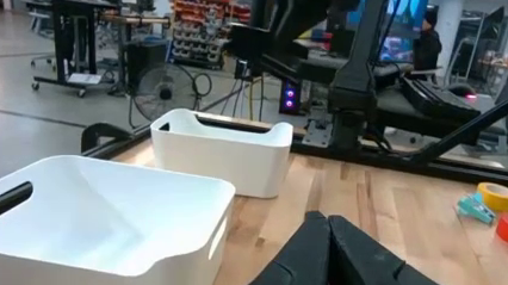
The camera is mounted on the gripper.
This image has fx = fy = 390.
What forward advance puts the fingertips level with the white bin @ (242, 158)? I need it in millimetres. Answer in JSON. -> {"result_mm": 388}
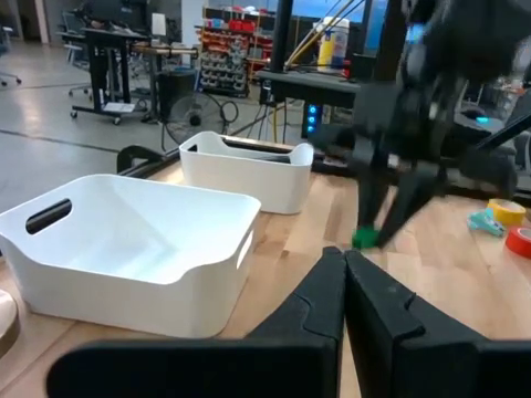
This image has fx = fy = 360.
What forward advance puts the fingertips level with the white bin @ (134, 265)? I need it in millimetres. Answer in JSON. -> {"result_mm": 231}
